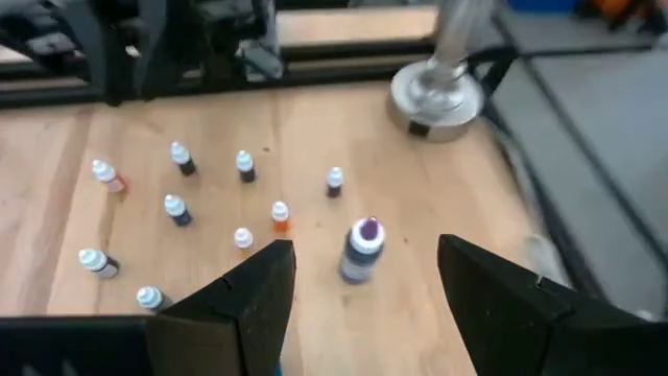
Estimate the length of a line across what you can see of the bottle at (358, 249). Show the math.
Actual span ≈ 3.3 cm
Edge pixels: (344, 246), (380, 254)
Span in pixels = sqrt((380 - 344)^2 + (254 - 246)^2) = 37 px
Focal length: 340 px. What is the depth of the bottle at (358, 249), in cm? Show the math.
Distance = focal length * actual span / span in pixels = 340 * 3.3 / 37 = 30.3 cm
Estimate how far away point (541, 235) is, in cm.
36.8
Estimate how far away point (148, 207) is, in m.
0.384
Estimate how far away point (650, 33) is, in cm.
215.3
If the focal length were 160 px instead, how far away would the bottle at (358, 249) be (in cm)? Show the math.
Distance = focal length * actual span / span in pixels = 160 * 3.3 / 37 = 14.3 cm
